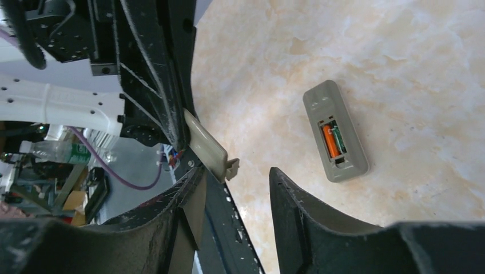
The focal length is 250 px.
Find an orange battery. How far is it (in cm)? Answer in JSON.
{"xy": [330, 142], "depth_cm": 30.4}
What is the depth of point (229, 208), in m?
0.42
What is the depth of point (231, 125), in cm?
46.3
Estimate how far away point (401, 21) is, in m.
0.29
